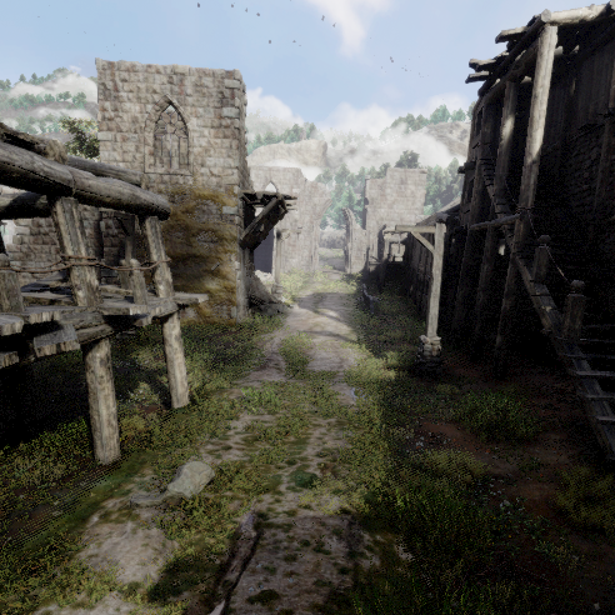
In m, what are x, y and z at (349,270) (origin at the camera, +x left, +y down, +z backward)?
(-4.59, -3.87, -42.79)

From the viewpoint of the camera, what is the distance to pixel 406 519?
5.29 m

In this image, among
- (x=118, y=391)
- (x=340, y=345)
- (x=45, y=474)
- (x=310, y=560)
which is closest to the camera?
(x=310, y=560)

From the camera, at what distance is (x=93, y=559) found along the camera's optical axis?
4.60 metres

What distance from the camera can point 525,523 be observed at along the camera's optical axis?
533 centimetres

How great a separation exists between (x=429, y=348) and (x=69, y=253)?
32.4 ft

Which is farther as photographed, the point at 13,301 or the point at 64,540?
the point at 13,301

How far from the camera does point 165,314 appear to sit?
899cm

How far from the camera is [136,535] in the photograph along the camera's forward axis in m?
5.01

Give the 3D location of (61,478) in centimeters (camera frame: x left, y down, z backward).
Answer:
(405, 285, -681)

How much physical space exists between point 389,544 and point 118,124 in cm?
1968

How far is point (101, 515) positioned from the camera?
547 centimetres

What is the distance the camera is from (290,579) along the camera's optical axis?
169 inches

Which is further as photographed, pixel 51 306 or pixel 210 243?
pixel 210 243

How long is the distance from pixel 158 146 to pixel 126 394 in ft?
58.4

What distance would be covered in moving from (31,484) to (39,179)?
15.6ft

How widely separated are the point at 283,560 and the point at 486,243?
42.2ft

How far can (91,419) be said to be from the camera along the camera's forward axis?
23.6 feet

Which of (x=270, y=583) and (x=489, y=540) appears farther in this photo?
(x=489, y=540)

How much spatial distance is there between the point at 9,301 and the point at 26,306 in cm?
129

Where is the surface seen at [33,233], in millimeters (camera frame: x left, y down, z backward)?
(13034, -3502, -20168)

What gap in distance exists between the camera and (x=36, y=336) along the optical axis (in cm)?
576

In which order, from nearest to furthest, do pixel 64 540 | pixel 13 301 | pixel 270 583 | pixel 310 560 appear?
pixel 270 583
pixel 310 560
pixel 64 540
pixel 13 301
